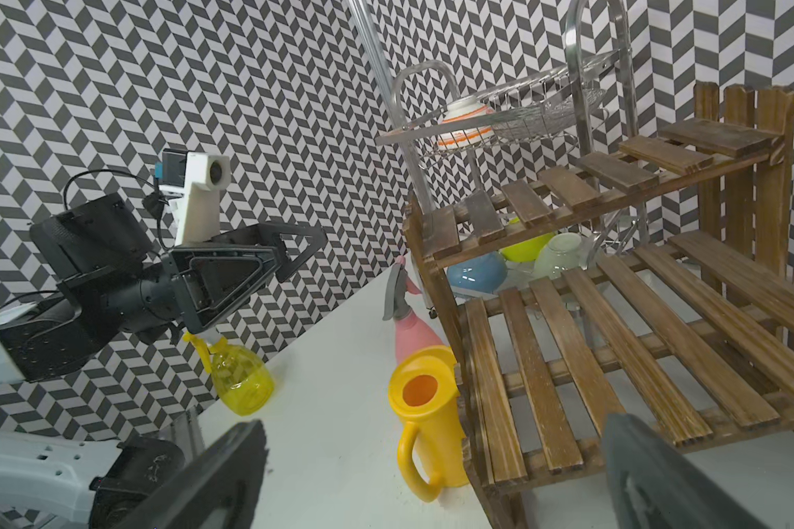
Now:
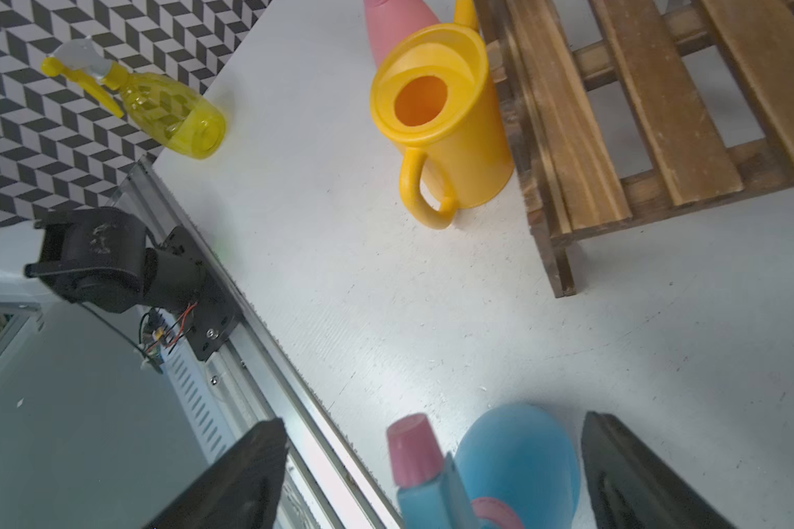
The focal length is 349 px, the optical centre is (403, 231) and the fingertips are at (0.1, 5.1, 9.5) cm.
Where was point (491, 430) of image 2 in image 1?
out of view
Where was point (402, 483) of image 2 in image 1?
out of view
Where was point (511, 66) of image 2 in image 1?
[469, 376]
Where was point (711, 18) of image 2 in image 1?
[568, 367]
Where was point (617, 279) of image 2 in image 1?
out of view
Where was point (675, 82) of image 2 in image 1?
[551, 398]
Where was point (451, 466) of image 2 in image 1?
out of view
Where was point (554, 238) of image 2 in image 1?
[485, 488]
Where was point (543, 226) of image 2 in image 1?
[471, 473]
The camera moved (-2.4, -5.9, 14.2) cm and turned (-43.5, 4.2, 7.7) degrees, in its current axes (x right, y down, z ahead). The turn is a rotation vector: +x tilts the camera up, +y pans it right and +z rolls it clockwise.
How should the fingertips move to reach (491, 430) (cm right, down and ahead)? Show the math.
Same point in image 1: out of view, so can't triangulate
Estimated depth ≈ 21.3 cm
Right of the camera ≈ 5.3 cm
Down from the camera ≈ 11.3 cm
From the fingertips = (right, down, depth) − fingertips = (5.3, 11.3, 21.3) − (0.1, 5.1, 9.5) = (5.2, 6.2, 11.8) cm
Between the fingers? no
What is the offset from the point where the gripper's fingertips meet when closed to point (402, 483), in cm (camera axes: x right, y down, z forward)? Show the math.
Same point in image 1: out of view, so can't triangulate
Estimated depth ≈ 9.7 cm
Right of the camera ≈ -0.1 cm
Down from the camera ≈ 6.6 cm
From the fingertips = (right, down, depth) − fingertips = (-0.1, 6.6, 9.7) − (0.1, 5.1, 9.5) = (-0.2, 1.5, 0.2) cm
Between the fingers? maybe
